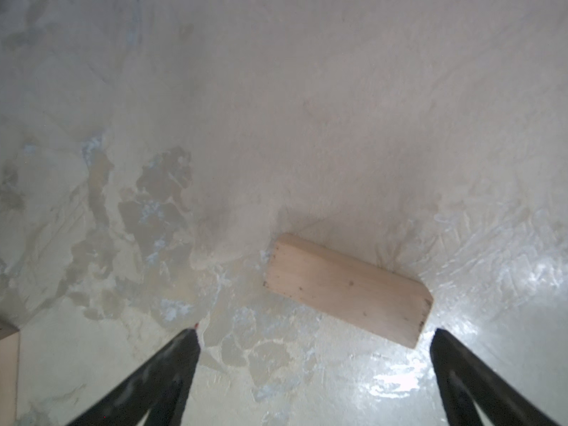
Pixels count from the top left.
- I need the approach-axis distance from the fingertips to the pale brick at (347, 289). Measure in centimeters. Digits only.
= 2.1
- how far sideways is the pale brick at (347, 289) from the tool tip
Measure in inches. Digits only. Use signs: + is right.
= +0.6
